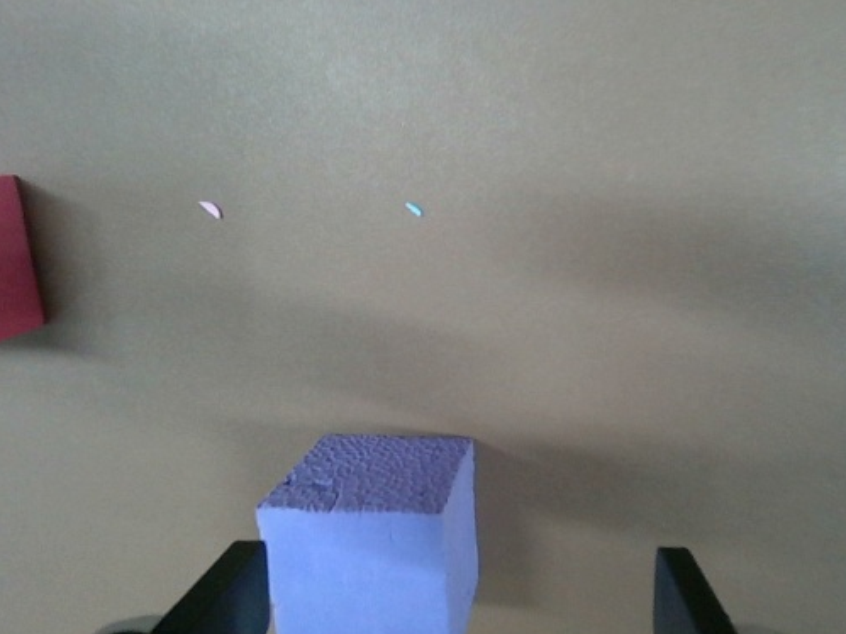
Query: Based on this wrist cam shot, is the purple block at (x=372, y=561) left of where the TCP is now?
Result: Yes
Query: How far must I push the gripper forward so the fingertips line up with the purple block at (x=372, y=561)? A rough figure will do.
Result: Approximately 4 centimeters
